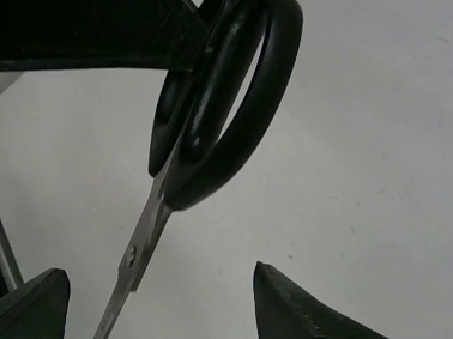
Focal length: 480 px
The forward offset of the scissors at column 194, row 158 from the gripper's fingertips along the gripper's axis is 7 mm.
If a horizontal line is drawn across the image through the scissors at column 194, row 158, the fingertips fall below it.
